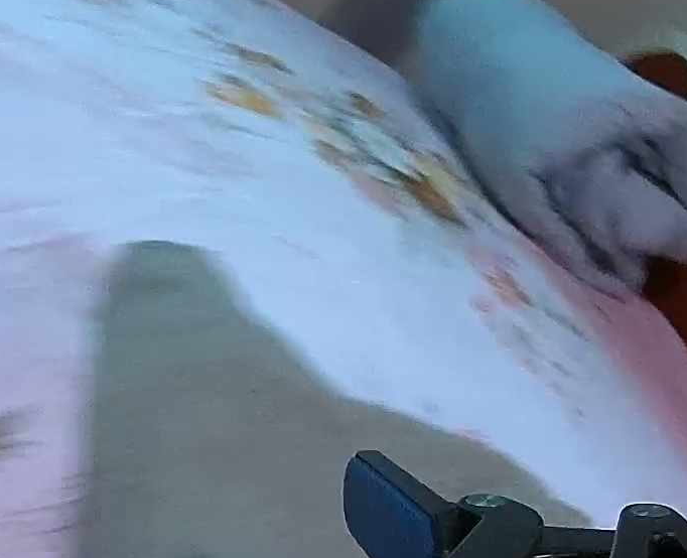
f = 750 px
Looking through the camera, the point at column 199, row 57 is about 76.6 centimeters away.
Straight-line distance, the point at column 633, row 231 to the point at column 199, row 57: 78.9 centimeters.
By my estimate, the point at column 394, row 191 is 84.8 centimeters from the camera.
In the depth comparison of the point at column 22, row 110 and the point at column 469, row 135, the closer one is the point at column 22, row 110.
Measured from the camera, the point at column 148, row 214 is 46.0 centimeters away.
The point at column 633, row 231 lies at roughly 120.0 centimeters from the camera.
